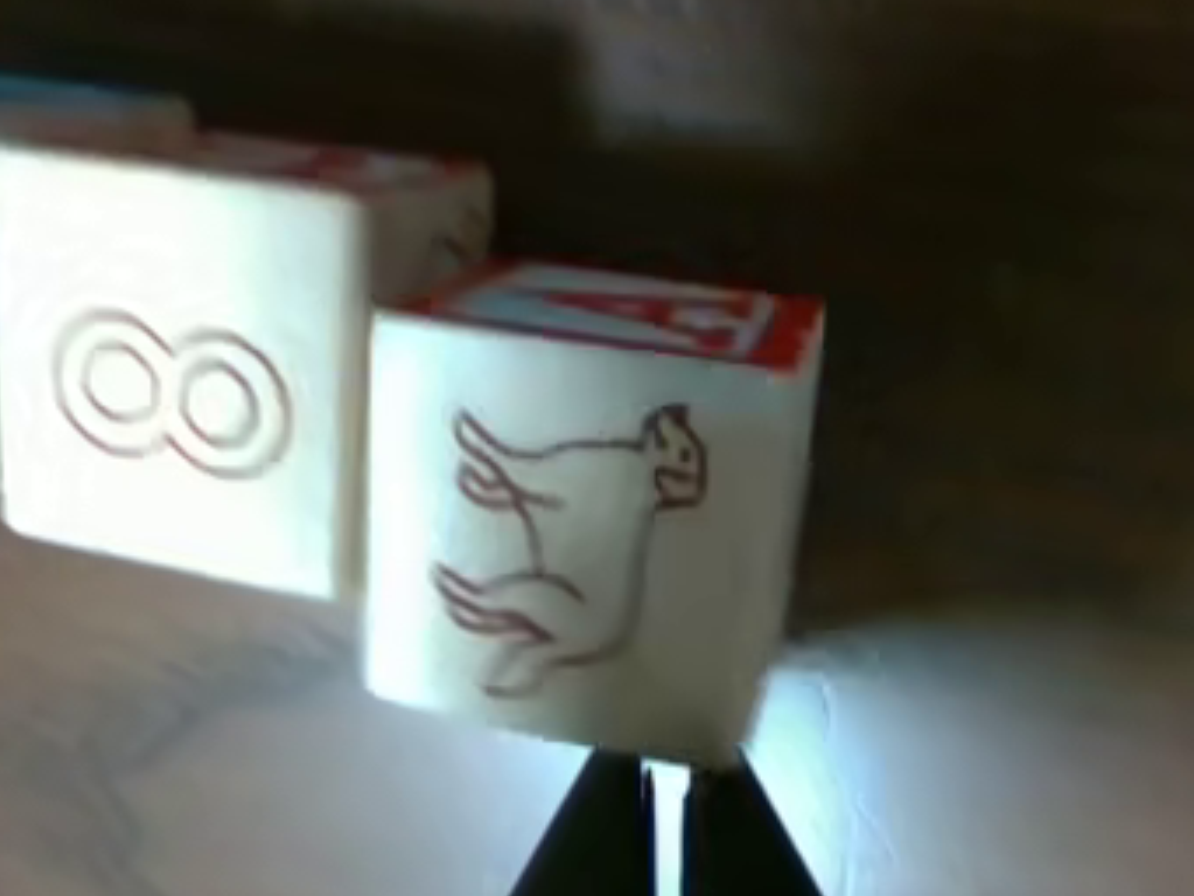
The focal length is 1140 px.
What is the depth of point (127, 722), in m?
0.130
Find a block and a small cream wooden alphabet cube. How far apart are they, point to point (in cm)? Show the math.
Block: pixel (589, 397), depth ~ 7.5 cm
Small cream wooden alphabet cube: pixel (201, 267), depth ~ 8.0 cm
Difference in the image plane ~ 2.9 cm
Depth difference = 8.0 - 7.5 = 0.5 cm
Distance = sqrt(difference in the image plane**2 + depth difference**2) = sqrt(2.9**2 + 0.5**2) = 2.9 cm
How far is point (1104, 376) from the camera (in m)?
0.096
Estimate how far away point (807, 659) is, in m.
0.109
